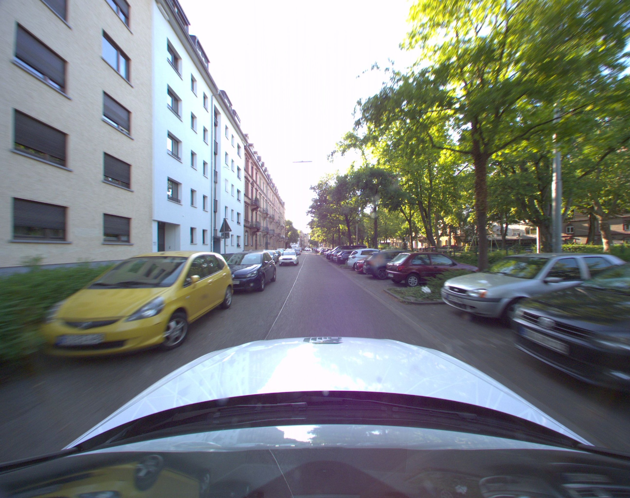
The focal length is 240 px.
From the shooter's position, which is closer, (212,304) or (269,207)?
(212,304)

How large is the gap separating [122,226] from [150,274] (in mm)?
8964

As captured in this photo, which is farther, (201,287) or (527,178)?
(527,178)

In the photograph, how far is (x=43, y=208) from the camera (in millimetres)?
8175

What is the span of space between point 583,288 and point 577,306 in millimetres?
843

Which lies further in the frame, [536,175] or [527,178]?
[527,178]

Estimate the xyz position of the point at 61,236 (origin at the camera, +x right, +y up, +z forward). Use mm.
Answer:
(-9919, 415, 9051)

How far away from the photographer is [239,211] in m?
31.1

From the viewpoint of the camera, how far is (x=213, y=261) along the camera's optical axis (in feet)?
19.4

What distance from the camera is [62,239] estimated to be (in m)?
8.81

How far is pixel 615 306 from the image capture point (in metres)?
2.46

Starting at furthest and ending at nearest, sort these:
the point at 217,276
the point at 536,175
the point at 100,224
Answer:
the point at 536,175 > the point at 100,224 > the point at 217,276

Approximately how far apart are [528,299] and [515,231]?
68.6 m

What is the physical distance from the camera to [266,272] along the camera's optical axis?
9380mm

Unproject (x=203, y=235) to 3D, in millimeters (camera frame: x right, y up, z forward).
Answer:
(-10374, 1096, 21082)

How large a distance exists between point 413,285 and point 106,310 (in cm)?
893

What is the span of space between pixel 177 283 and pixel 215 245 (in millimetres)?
21894

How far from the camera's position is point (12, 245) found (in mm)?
7214

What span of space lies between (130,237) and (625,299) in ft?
53.5

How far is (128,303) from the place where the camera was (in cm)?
338

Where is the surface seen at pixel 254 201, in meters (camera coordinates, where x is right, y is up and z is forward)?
(-10.43, 7.36, 37.84)

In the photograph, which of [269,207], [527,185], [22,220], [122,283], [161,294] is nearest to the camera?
[161,294]

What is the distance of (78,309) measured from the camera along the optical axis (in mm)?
3279
